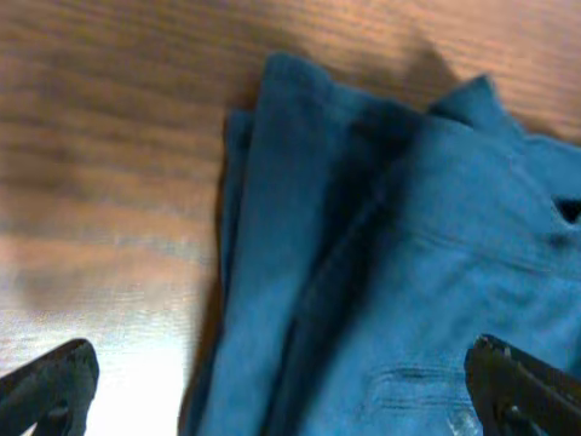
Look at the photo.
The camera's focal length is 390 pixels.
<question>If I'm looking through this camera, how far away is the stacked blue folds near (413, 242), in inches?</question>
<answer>It's 7.3 inches away.</answer>
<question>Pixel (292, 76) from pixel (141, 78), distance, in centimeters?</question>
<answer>Around 6.1 centimeters.</answer>
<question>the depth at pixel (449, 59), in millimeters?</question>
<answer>I'd estimate 206 millimeters.</answer>
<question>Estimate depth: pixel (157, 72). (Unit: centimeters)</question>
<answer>14.9 centimeters.</answer>
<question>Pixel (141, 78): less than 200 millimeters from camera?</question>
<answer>yes</answer>
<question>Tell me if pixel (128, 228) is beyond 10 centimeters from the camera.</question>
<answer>yes</answer>
